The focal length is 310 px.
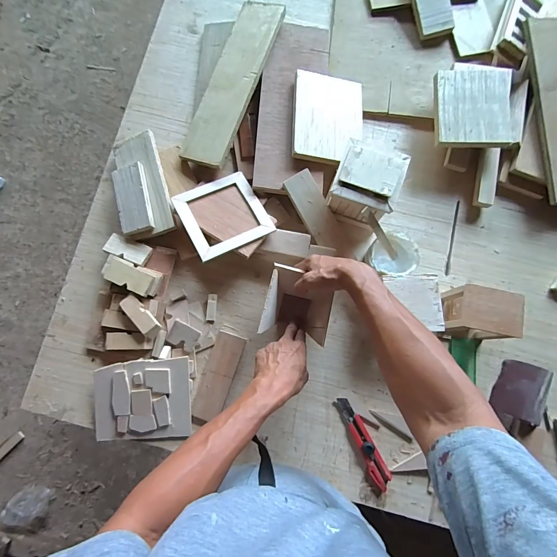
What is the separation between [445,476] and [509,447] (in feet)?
0.186

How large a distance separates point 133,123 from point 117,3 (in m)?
1.725

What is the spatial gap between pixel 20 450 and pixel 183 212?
56.07 inches

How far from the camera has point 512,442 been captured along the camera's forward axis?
0.875 feet

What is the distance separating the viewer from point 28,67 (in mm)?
1676

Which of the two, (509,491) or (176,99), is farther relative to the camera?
(176,99)

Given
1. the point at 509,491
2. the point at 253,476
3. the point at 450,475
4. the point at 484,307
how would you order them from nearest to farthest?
the point at 509,491, the point at 450,475, the point at 253,476, the point at 484,307

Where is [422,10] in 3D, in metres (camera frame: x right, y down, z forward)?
(0.310, -0.578, 0.737)

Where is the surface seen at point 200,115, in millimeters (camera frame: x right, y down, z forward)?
(-165, -337, 665)

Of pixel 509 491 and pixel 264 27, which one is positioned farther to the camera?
pixel 264 27

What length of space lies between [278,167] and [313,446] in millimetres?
537

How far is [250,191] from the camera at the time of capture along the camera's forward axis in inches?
24.94

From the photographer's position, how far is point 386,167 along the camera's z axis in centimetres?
56.4

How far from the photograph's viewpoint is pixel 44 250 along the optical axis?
4.754 ft

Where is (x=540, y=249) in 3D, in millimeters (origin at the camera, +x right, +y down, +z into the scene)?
(531, -56, 674)

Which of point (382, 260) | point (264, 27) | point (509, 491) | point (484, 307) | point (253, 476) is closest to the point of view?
point (509, 491)

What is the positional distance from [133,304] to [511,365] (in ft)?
2.339

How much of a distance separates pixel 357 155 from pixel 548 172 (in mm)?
398

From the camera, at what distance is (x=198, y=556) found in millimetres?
231

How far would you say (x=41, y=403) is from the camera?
552 mm

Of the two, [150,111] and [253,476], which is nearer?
[253,476]

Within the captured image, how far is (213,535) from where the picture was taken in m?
0.257

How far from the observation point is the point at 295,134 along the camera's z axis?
2.079 feet
